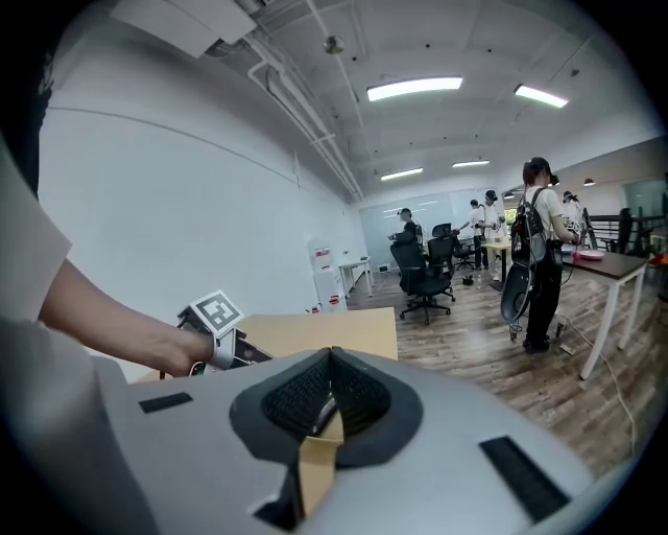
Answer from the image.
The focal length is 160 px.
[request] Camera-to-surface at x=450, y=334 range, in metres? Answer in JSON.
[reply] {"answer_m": 1.28}
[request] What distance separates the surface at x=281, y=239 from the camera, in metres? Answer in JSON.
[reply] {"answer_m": 1.50}
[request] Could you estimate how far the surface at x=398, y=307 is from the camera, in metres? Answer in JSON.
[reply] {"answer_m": 2.21}
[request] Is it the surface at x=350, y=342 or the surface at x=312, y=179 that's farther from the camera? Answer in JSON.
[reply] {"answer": "surface at x=312, y=179"}
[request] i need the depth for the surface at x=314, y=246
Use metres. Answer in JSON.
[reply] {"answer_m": 1.96}
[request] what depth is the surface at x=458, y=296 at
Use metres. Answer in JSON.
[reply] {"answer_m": 1.97}
